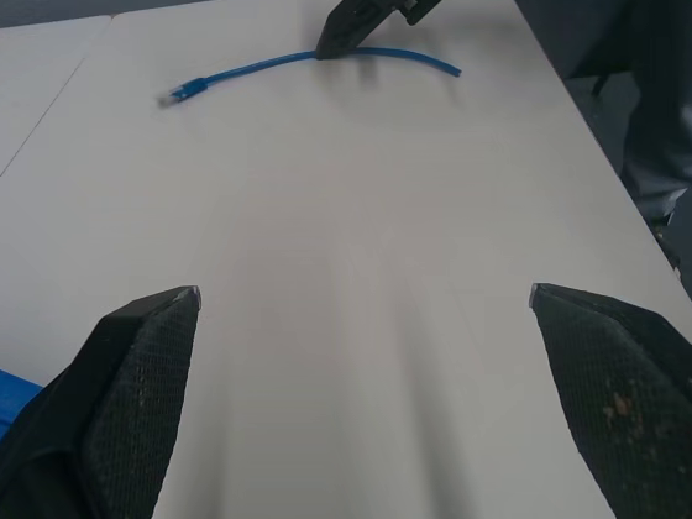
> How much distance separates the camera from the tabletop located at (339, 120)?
317 millimeters
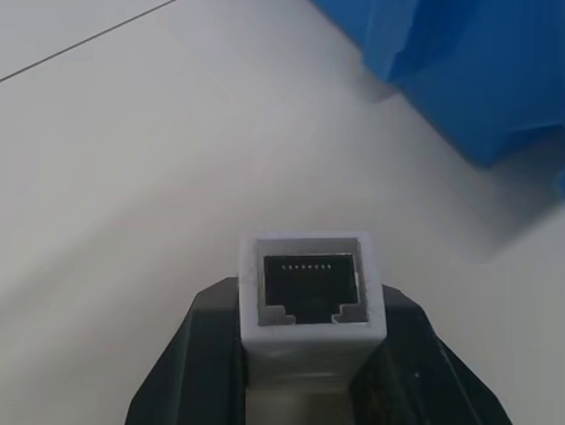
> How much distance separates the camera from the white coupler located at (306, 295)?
72 millimeters
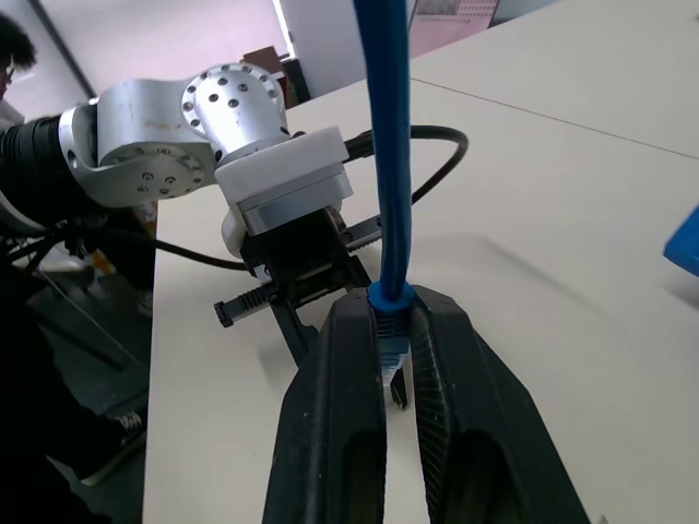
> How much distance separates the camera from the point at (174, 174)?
242 millimeters
